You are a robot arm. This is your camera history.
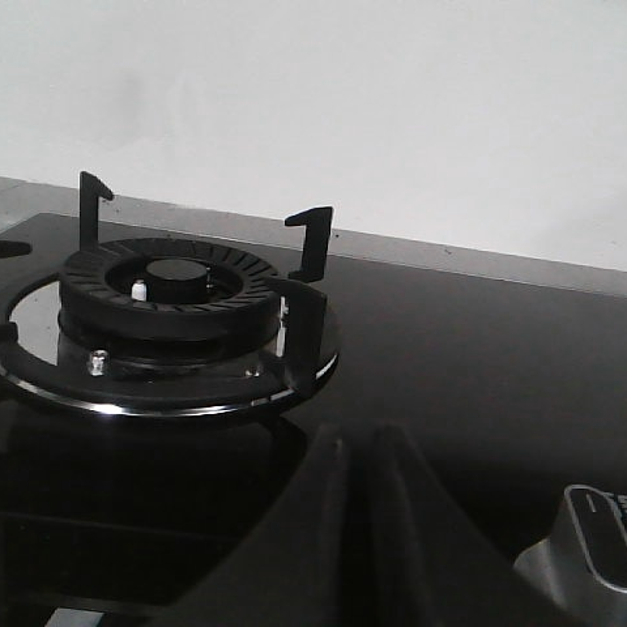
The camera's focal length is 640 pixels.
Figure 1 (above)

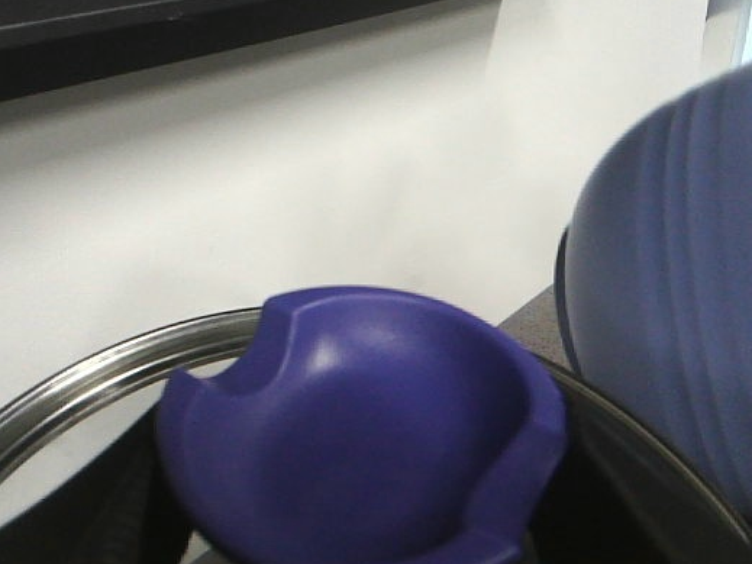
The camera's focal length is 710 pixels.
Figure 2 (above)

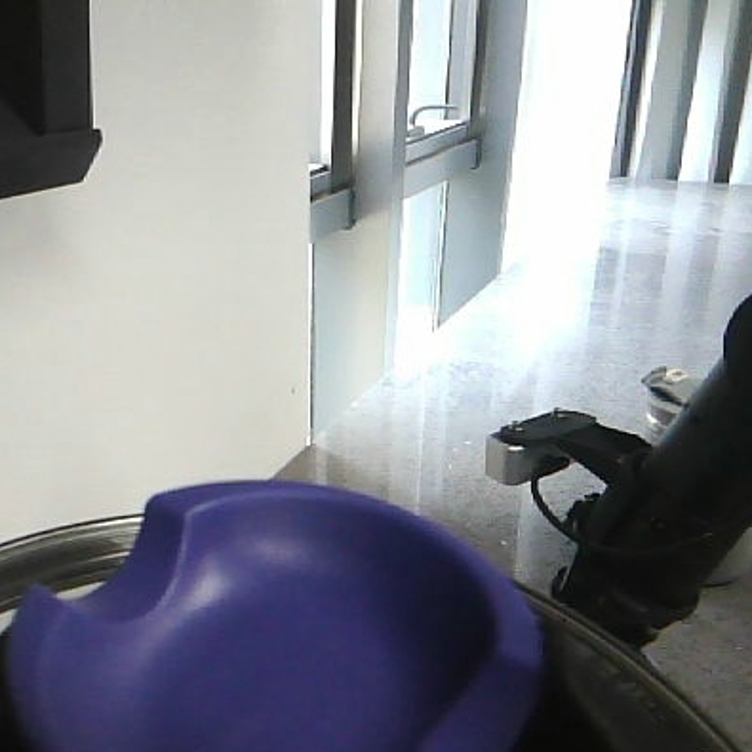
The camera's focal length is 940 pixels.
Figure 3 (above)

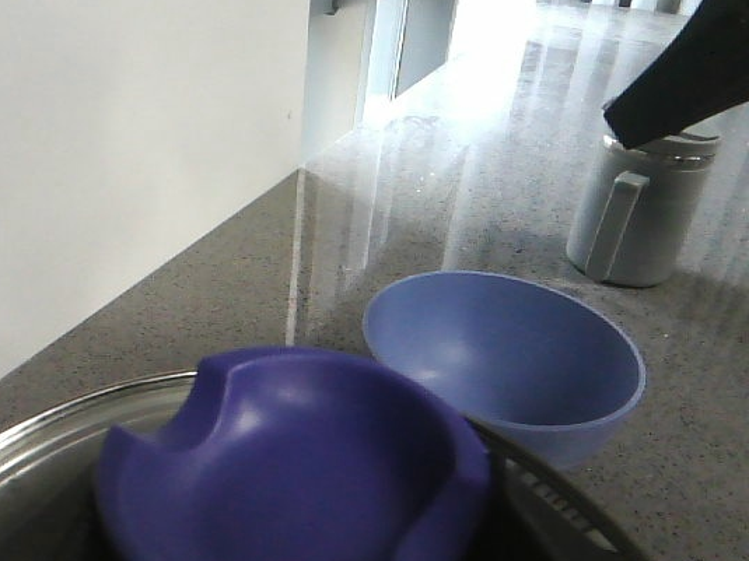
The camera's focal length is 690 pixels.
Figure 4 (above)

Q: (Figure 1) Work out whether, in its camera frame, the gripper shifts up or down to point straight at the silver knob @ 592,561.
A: Down
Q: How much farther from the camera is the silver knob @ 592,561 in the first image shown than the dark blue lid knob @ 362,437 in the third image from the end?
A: 6.8cm
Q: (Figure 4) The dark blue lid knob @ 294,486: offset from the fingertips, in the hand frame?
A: 0.1cm left, then 0.8cm up, then 0.8cm back
